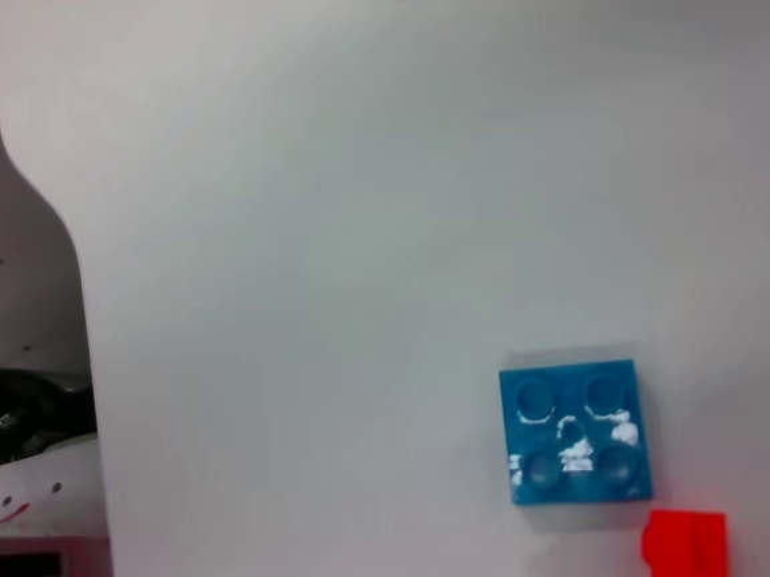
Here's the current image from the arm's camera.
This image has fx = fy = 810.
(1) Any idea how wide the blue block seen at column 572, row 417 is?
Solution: 3.1 centimeters
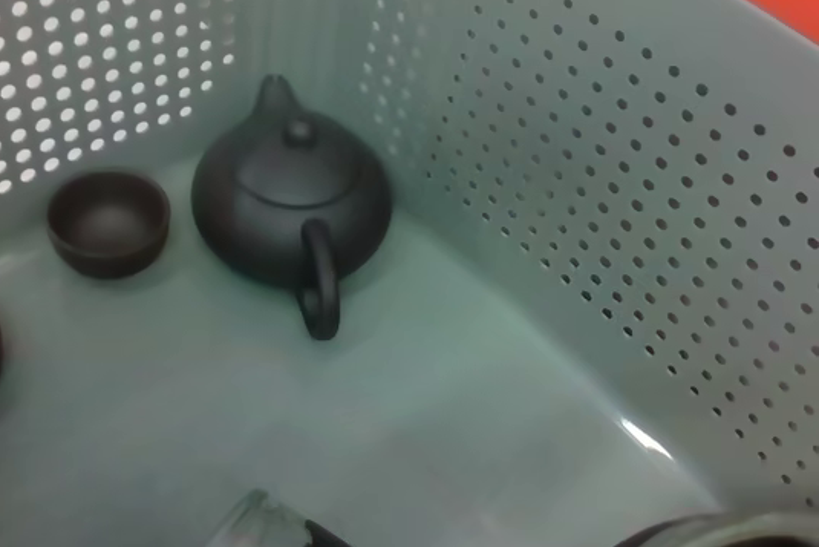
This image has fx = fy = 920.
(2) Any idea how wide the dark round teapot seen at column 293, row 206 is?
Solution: 7.8 centimeters
